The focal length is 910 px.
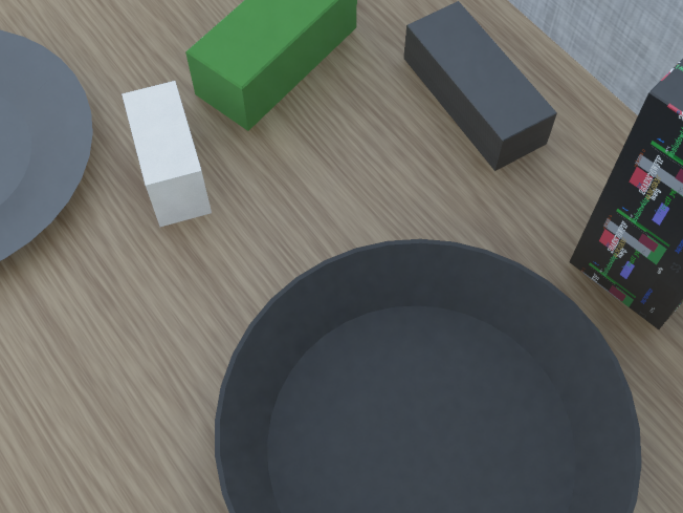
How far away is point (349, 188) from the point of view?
2.117ft

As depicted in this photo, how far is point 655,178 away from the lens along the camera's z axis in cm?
49.7

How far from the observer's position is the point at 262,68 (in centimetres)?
63.2

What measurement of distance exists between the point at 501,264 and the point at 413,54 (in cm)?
19.7

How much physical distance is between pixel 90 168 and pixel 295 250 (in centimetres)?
16.3

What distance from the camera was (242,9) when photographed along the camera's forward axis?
0.657 meters

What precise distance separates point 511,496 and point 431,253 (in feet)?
0.506

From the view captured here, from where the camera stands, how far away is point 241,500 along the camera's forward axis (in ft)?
1.662

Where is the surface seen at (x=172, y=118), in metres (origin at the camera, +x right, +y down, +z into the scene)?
(-0.113, -0.092, 0.608)

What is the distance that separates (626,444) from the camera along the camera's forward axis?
0.518 m

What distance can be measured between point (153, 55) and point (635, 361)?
0.416m

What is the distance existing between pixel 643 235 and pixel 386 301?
16.4 cm

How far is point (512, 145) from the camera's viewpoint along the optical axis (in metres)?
0.632

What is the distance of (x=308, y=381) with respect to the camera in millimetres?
573

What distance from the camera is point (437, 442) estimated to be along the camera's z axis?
0.555 m

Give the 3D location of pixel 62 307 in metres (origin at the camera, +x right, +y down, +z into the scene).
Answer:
(-0.184, 0.034, 0.601)

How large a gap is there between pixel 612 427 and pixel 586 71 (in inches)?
11.42

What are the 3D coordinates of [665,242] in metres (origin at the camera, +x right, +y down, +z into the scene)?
(0.186, -0.008, 0.527)
